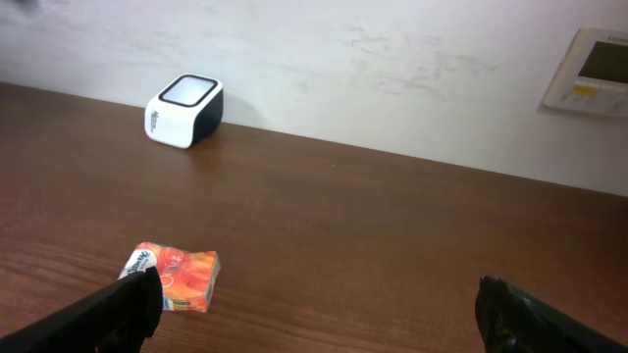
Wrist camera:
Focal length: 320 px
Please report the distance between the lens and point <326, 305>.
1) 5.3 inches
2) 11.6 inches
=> 2
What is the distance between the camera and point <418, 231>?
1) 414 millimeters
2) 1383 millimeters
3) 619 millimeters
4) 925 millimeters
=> 1
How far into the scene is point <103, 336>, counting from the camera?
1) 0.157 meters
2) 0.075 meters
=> 2
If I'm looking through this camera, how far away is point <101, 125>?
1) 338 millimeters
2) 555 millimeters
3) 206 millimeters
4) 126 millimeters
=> 2
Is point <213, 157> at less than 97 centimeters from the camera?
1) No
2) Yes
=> 2
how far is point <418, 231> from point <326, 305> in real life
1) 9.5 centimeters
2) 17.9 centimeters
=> 2
